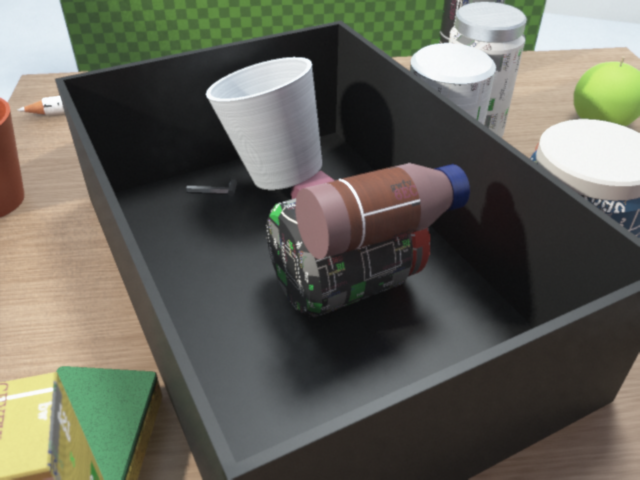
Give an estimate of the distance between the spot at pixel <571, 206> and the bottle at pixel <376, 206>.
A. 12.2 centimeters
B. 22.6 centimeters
A
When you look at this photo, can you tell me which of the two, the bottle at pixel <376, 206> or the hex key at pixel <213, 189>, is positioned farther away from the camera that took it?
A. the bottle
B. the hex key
B
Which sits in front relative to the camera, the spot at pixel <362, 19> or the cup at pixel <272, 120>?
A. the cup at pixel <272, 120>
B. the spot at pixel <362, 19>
A
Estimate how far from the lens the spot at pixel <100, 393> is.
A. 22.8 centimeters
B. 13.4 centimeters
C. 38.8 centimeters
C
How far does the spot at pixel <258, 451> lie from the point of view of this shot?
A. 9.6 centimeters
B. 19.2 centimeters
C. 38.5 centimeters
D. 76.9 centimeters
C
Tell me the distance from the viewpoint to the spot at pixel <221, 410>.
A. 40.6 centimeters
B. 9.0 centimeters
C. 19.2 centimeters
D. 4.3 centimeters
A
